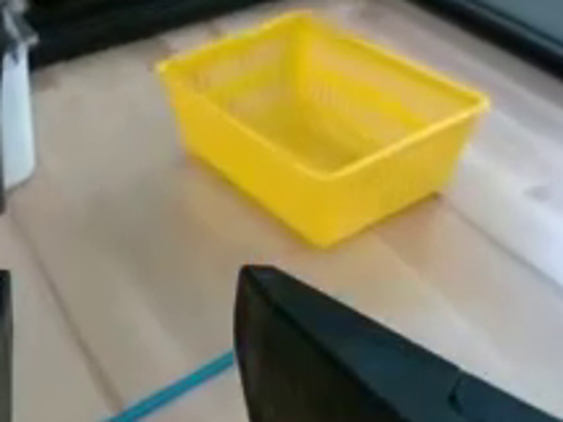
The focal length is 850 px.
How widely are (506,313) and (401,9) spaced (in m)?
0.33

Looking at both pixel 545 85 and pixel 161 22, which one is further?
pixel 161 22

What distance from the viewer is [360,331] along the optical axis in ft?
0.30

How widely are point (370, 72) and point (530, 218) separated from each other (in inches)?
4.67

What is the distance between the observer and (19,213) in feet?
1.59

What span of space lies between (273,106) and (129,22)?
0.543 ft

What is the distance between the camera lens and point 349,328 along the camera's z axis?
0.09 m

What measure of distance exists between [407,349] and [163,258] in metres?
0.37

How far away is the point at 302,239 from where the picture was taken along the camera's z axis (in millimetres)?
469

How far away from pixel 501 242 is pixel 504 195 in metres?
0.04

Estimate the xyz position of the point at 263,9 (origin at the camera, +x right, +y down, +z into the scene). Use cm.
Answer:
(-1.7, -16.2, 69.6)

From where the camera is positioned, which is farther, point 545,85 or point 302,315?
point 545,85

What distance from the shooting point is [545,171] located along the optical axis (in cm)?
52.1

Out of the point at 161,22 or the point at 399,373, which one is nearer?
the point at 399,373

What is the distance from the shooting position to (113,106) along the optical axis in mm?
581

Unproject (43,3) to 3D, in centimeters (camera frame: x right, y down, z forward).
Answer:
(-10.4, -9.2, 36.2)

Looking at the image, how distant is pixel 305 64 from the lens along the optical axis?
1.837 ft

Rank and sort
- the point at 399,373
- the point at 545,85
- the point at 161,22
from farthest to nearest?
1. the point at 161,22
2. the point at 545,85
3. the point at 399,373

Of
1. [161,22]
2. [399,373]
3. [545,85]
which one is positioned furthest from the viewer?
[161,22]

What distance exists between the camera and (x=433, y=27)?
66.2cm

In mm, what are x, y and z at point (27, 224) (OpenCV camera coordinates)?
(-146, 8, 478)

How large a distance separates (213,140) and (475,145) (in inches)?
6.10

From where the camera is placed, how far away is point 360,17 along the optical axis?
683 mm
